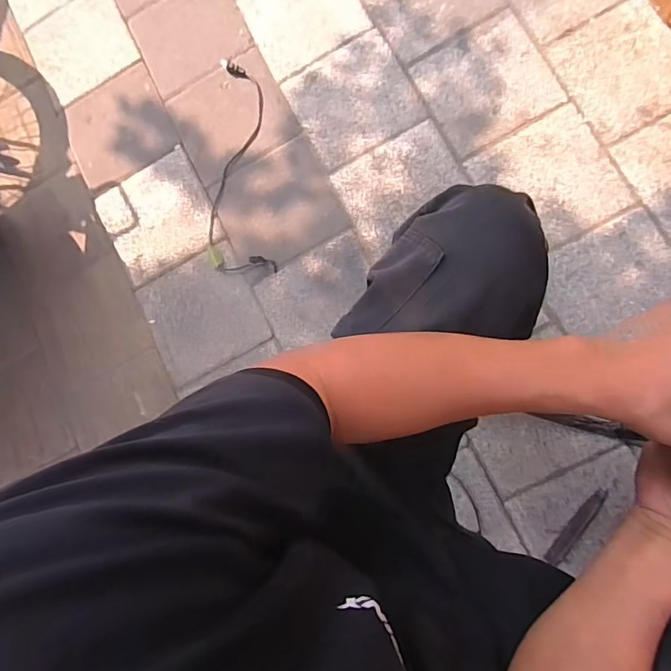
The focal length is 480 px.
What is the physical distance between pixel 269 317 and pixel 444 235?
0.63 metres

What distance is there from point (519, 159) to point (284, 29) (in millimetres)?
597

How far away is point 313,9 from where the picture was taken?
110.9 cm

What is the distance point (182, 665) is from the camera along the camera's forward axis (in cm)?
15.5

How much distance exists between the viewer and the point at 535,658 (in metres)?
0.40

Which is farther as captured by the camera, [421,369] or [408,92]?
[408,92]

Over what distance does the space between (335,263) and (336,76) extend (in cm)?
41.0

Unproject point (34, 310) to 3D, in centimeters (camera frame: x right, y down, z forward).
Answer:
(-68.0, -5.2, 115.1)

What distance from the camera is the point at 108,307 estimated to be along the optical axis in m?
1.10

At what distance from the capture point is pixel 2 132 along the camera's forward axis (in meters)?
1.22

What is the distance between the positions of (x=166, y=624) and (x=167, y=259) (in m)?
1.02

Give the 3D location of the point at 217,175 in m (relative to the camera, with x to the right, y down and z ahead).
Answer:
(-0.254, -0.345, 1.099)

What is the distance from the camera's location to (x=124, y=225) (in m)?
1.13

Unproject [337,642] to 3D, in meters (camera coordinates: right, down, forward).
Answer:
(0.001, 0.134, 0.203)

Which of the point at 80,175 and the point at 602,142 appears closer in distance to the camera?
the point at 602,142

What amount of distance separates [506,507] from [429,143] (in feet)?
2.39

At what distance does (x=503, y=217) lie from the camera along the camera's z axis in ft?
1.47

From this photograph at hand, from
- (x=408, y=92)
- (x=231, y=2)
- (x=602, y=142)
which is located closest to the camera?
(x=602, y=142)

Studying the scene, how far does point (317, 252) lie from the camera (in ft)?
3.36

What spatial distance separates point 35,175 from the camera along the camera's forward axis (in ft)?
3.90

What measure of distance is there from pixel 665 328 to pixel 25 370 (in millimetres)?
1225

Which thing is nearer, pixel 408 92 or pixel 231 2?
pixel 408 92

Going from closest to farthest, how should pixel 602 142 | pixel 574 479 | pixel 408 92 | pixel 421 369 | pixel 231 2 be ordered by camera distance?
pixel 421 369 < pixel 574 479 < pixel 602 142 < pixel 408 92 < pixel 231 2
